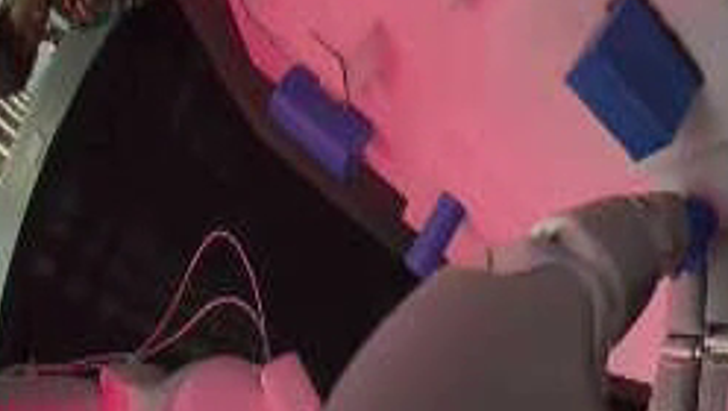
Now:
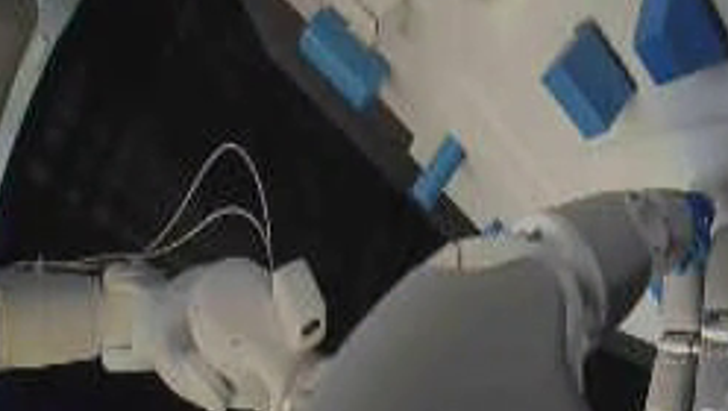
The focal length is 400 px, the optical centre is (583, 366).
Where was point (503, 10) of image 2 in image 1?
[498, 9]
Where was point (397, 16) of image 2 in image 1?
[370, 54]
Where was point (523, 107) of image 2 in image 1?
[533, 139]
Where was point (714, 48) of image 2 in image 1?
out of view
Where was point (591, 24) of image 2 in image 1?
out of view
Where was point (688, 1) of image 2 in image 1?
out of view
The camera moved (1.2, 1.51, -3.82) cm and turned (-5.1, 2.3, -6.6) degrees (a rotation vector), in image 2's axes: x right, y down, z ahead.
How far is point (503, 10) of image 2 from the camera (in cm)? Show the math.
Same point in image 1: (498, 9)
Lens distortion: too large to triangulate
Depth: about 12.0 cm
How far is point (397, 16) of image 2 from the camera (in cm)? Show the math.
Same point in image 1: (370, 54)
Lens distortion: too large to triangulate
Depth: about 15.0 cm
